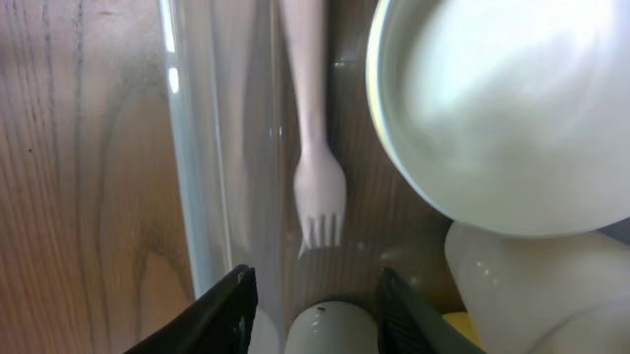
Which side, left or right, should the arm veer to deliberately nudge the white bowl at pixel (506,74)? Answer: right
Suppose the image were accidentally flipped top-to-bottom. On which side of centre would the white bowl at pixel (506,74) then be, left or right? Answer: right
